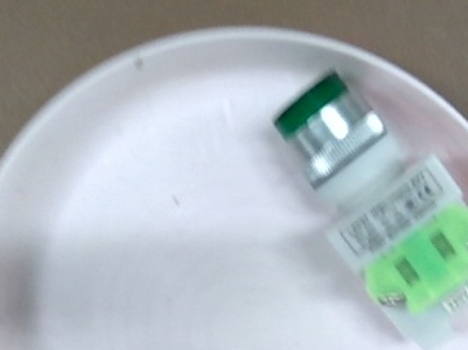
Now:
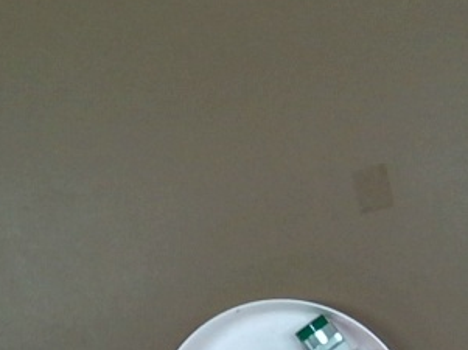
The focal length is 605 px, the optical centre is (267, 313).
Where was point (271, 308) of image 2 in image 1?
[217, 60]
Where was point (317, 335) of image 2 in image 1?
[326, 117]
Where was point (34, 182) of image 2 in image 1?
out of view
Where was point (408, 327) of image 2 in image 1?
out of view
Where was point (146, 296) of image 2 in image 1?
out of view
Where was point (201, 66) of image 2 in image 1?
out of view
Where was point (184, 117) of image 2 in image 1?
out of view
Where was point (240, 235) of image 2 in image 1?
out of view
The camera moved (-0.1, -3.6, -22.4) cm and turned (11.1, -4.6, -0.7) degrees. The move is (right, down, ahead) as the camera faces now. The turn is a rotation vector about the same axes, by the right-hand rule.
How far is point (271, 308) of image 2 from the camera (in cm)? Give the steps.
Same point in image 1: (217, 60)
Lens distortion: small
Without the rotation = (217, 60) rotated by (-11.1, 4.6, 0.7) degrees = (270, 189)
Parallax in y = 189 - 308 = -119 px
Pixels from centre = 189 - 313 = -124 px
Depth = (focal length * move down - pixels from centre * move ahead) / parallax = (605 * (-3.6) - (-124) * (-22.4)) / (-119) = (-2178 - 2777.6) / (-119) = -4955.6 / (-119) = 41.6 cm
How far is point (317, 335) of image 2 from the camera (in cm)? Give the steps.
Same point in image 1: (326, 117)
Lens distortion: small
Without the rotation = (326, 117) rotated by (-11.1, 4.6, 0.7) degrees = (374, 240)
Parallax in y = 240 - 335 = -95 px
Pixels from centre = 240 - 313 = -73 px
Depth = (focal length * move down - pixels from centre * move ahead) / parallax = (605 * (-3.6) - (-73) * (-22.4)) / (-95) = (-2178 - 1635.2) / (-95) = -3813.2 / (-95) = 40.1 cm
